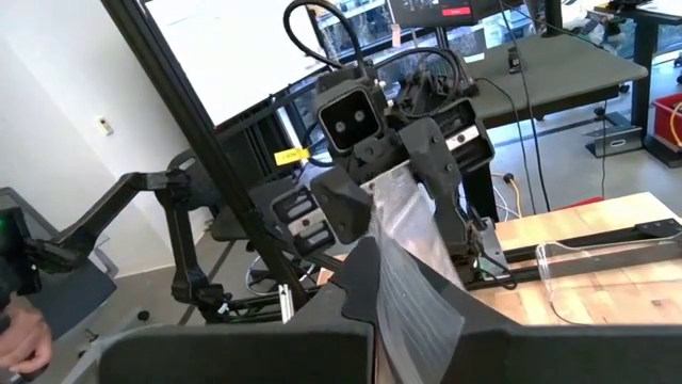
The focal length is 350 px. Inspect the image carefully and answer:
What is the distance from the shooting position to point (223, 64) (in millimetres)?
2692

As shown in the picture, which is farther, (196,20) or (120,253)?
(120,253)

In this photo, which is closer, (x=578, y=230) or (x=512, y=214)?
(x=578, y=230)

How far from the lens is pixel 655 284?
0.567 m

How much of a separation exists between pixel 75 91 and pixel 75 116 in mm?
186

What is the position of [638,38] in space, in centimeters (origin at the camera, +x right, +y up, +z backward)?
(164.2, 87.2, -192.3)

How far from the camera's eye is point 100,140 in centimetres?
250.0

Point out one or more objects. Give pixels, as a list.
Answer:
- bag (410,230)

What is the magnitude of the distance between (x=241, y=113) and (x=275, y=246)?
2414 mm

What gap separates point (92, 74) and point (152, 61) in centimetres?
265.2

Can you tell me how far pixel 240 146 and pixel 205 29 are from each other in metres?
0.919

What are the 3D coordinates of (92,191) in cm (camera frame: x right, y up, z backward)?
(-195.0, 1.7, -260.3)

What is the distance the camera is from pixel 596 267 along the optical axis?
62.6 centimetres

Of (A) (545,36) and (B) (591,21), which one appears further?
(B) (591,21)

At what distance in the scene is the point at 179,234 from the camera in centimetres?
77.0

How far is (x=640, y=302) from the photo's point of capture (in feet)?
1.807

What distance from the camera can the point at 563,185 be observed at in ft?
6.744

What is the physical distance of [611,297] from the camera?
0.575 m
